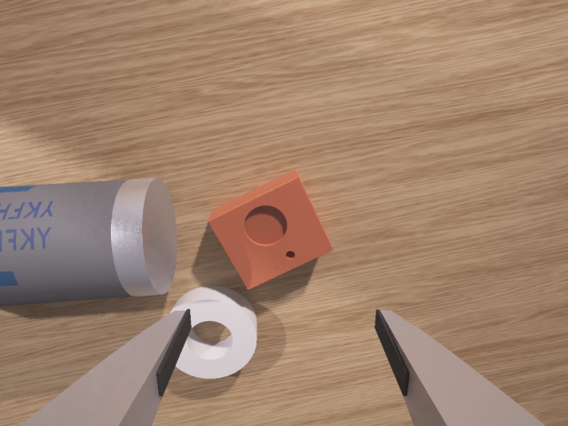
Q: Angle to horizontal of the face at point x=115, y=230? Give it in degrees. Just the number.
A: 27
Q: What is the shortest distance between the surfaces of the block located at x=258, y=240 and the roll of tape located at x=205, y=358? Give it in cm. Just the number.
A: 1.8
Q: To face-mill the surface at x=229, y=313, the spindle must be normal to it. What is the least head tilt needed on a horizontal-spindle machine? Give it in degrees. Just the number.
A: 90
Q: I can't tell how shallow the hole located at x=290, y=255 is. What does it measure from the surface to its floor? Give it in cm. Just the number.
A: 0.5
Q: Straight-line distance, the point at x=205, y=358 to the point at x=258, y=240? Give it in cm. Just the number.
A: 9.9
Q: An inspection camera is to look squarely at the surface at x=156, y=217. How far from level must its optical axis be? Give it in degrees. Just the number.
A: 0
